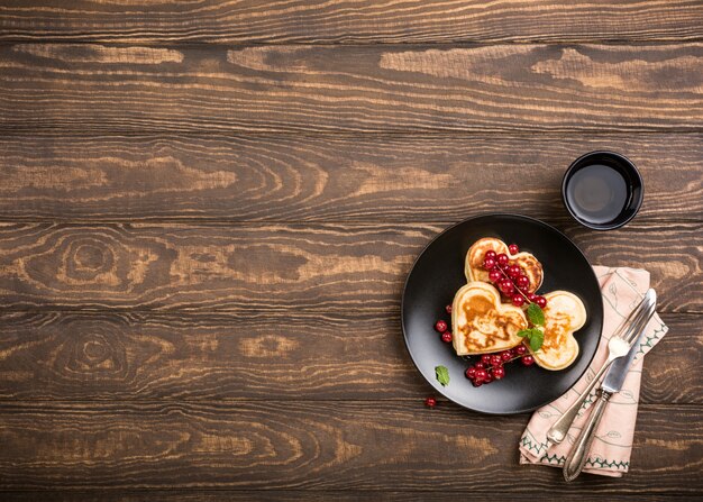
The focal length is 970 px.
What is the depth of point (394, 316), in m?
1.04
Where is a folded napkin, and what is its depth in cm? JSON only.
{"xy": [619, 405], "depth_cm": 101.1}
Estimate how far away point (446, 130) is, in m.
1.04
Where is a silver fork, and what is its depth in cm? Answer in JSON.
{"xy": [613, 354], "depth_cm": 99.8}
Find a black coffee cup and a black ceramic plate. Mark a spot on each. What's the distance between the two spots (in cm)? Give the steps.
Black coffee cup: pixel (602, 190), depth ≈ 100.5 cm
Black ceramic plate: pixel (450, 277), depth ≈ 100.7 cm
Gap across the image ≈ 18.1 cm
Depth gap = 100.7 − 100.5 = 0.2 cm
Straight-line distance = √(gap across the image² + depth gap²) = √(18.1² + 0.2²) = 18.1 cm
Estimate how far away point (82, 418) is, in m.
1.04
